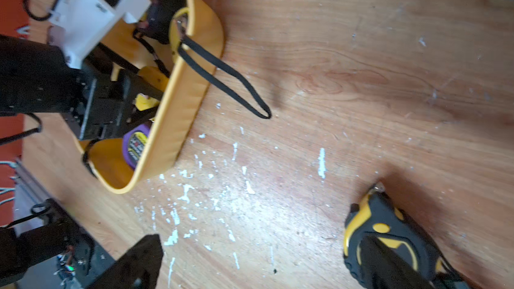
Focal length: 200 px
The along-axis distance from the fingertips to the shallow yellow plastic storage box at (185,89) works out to 6.0 in.
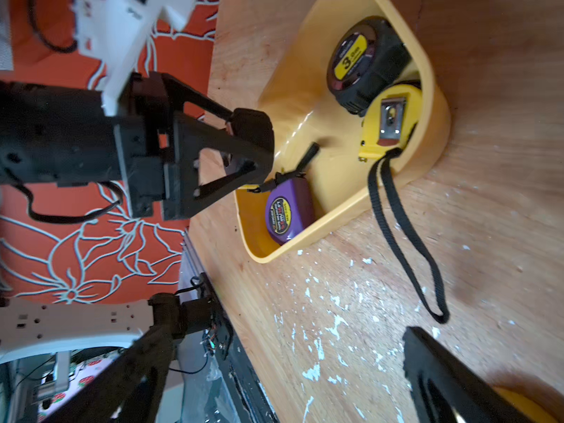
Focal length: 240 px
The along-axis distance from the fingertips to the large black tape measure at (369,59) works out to 6.1 in.
